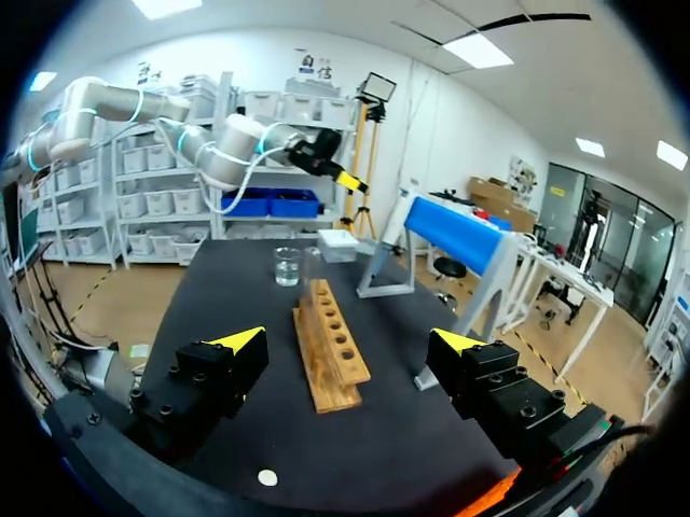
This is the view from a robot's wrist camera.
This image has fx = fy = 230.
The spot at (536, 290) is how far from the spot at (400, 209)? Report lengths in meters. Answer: 3.197 meters
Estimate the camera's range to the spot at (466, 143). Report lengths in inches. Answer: 109.7 inches
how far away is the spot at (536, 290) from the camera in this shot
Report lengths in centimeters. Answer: 234.3 centimeters
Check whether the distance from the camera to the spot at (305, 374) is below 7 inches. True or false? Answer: false
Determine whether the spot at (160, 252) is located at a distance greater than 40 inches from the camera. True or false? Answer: true
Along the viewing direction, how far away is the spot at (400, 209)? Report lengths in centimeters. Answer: 45.0 centimeters
